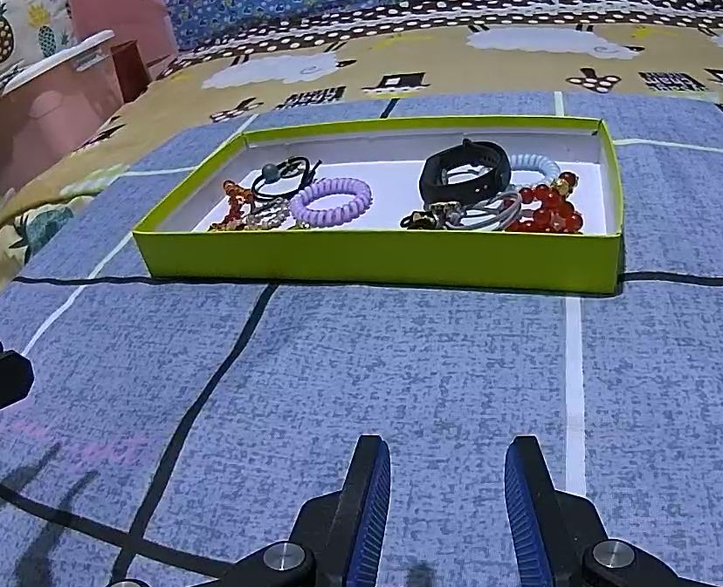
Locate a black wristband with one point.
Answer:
[465, 174]

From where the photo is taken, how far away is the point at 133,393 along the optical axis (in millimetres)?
247

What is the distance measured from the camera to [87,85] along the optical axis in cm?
107.4

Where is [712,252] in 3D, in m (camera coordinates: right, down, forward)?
(0.183, -0.024, 0.239)

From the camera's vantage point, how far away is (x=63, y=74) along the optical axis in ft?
3.226

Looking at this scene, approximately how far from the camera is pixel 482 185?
0.955 ft

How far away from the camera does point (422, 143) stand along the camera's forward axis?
0.375 m

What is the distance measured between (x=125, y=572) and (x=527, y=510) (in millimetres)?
154

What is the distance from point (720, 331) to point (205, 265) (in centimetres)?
27.0

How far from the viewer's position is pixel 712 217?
0.865ft

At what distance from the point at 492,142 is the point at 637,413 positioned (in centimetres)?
20.4

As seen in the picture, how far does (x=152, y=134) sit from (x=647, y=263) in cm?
78.3

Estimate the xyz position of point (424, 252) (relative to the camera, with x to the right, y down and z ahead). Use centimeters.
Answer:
(2.9, -1.9, 25.0)

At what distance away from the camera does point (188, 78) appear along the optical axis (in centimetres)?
113.4

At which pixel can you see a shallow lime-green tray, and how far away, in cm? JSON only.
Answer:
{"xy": [378, 261], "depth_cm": 26.2}

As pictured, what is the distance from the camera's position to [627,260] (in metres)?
0.247

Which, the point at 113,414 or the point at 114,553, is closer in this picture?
the point at 114,553

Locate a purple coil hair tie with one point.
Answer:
(332, 200)

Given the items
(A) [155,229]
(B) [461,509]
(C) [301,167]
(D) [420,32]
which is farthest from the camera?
(D) [420,32]

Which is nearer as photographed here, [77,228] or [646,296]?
[646,296]
